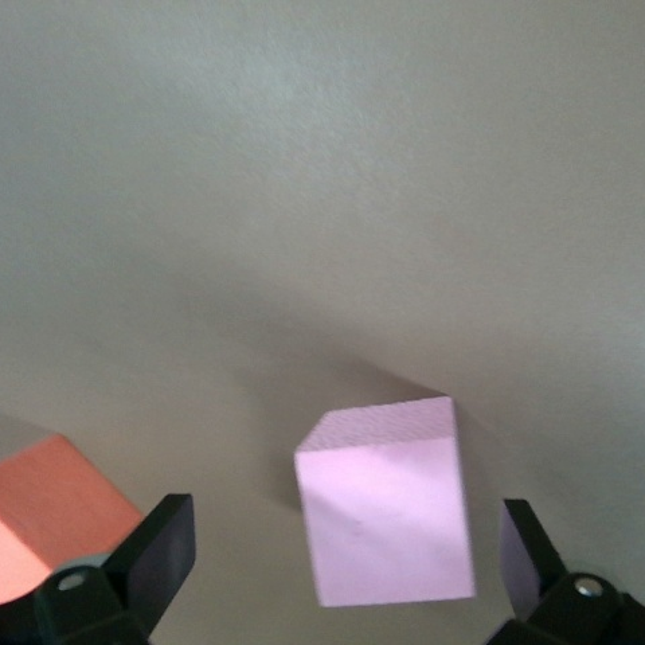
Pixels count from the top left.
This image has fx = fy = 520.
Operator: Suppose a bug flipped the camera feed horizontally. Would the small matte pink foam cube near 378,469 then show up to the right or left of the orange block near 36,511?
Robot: Left
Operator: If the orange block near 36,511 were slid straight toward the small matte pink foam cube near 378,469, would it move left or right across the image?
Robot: Right
